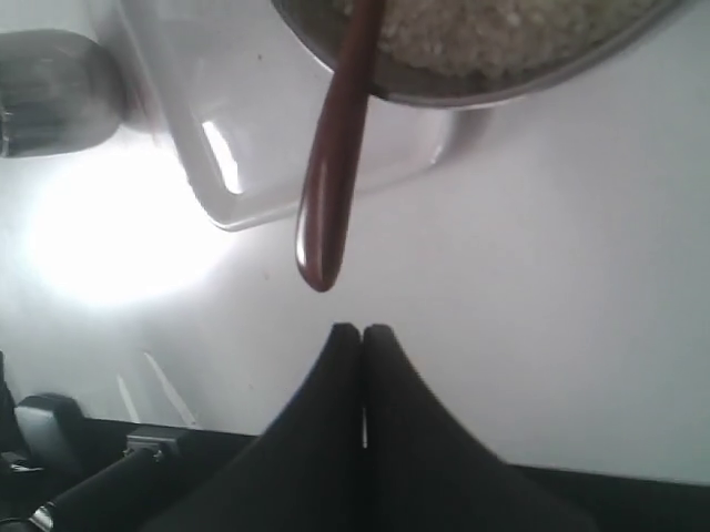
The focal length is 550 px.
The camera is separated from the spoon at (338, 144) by 0.148 meters.
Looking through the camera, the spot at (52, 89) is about 0.340 meters away.
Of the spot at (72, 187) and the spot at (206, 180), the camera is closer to the spot at (206, 180).
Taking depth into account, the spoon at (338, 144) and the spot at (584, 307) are 0.104 meters apart.
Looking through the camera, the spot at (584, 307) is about 0.188 meters away.
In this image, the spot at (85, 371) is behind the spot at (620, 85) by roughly 0.395 meters.
